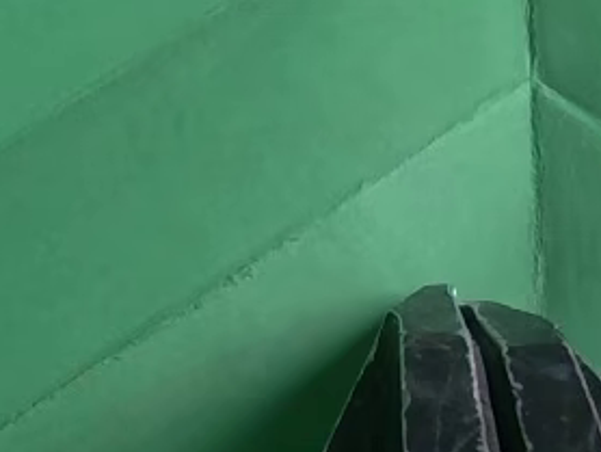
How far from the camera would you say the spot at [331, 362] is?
10.1 centimetres

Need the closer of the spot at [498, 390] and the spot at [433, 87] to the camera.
the spot at [498, 390]

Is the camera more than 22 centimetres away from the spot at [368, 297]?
no

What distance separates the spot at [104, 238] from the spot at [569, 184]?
6.0 centimetres

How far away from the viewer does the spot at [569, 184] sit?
10.9 centimetres

